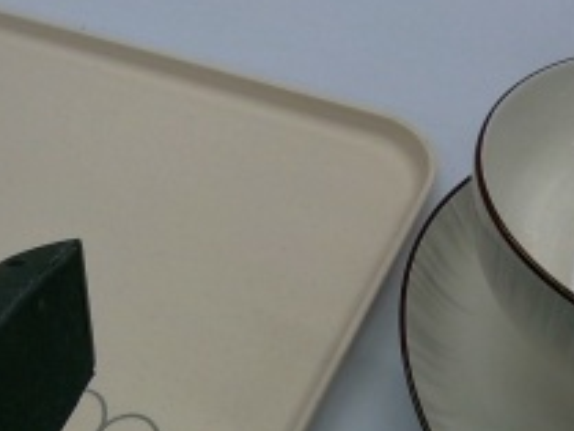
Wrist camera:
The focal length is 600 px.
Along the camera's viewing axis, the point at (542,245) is 19 cm out.
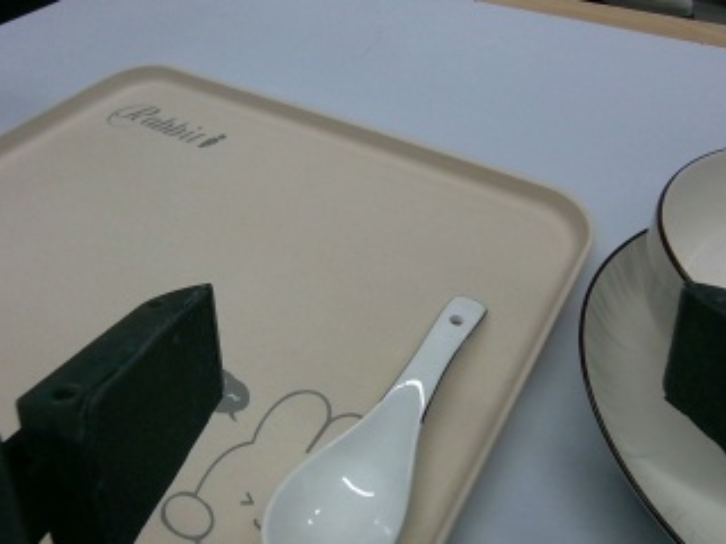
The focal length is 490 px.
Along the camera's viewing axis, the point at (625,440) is 17 cm out.
